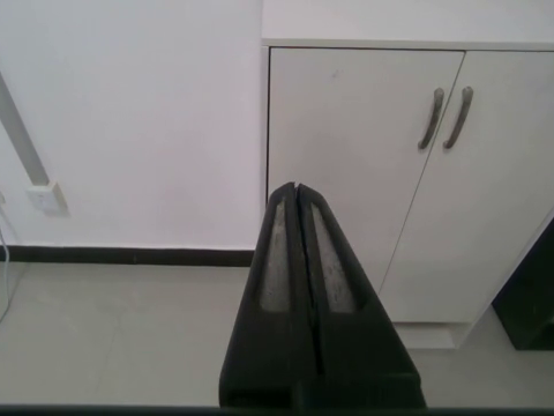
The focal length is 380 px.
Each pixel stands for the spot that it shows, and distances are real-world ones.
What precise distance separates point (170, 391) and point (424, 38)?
2.715 ft

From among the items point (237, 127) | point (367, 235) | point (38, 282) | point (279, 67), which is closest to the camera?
point (279, 67)

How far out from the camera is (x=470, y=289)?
76.1cm

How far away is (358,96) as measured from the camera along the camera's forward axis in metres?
0.471

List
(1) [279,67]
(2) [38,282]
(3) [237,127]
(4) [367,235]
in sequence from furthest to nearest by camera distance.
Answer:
(2) [38,282]
(3) [237,127]
(4) [367,235]
(1) [279,67]

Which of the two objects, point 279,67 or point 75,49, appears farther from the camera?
point 75,49

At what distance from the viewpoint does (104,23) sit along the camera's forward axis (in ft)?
2.155

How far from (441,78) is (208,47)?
415 millimetres

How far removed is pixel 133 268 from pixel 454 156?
2.875 feet

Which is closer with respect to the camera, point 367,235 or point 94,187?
point 367,235

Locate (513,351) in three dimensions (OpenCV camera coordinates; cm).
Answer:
(58.4, 35.6, 94.8)

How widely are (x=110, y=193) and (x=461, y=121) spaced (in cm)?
76.7

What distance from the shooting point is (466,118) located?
0.505m

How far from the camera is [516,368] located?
0.920 m

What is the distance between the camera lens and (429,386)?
87.2cm

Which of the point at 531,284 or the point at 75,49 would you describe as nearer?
the point at 75,49

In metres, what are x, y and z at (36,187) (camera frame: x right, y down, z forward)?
(-0.566, -0.047, 0.871)

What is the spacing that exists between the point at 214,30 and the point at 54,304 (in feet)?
2.632

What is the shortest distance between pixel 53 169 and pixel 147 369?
511 millimetres

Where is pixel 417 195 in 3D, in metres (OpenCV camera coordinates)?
(0.215, -0.018, 0.592)

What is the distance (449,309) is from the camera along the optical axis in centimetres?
81.2

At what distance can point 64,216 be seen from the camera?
96.0 centimetres

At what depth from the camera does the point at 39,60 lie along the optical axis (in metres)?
0.696
